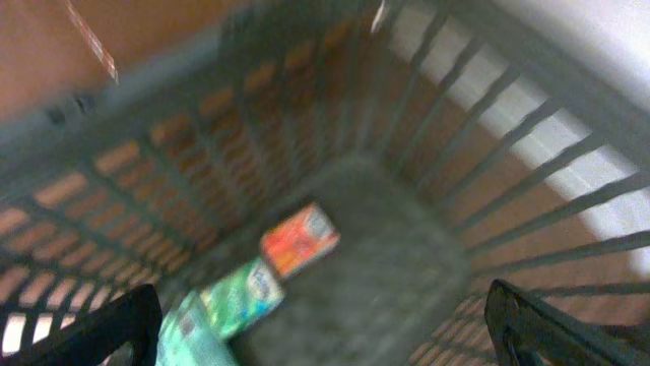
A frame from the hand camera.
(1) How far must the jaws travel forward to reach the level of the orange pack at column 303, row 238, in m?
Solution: 0.243 metres in the pointing direction.
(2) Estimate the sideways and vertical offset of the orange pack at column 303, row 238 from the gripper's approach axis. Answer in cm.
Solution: Shift 2.7 centimetres to the left and 15.2 centimetres down.
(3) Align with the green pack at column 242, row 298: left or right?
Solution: Hmm, left.
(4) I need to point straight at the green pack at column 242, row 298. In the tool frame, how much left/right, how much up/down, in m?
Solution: The in-plane displacement from the gripper axis to the green pack at column 242, row 298 amounts to 0.089 metres to the left and 0.189 metres down.
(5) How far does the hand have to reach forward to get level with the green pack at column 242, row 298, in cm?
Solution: Estimated 18.8 centimetres.
